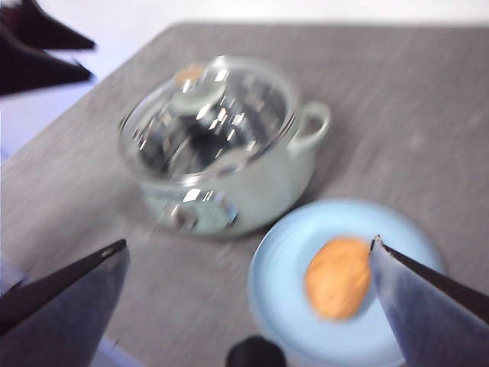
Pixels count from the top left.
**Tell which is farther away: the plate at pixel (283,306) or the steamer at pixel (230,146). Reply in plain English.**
The steamer is deeper.

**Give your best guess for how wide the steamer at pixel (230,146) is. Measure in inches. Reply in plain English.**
My estimate is 8.9in.

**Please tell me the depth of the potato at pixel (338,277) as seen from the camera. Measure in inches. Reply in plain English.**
About 13.3in.

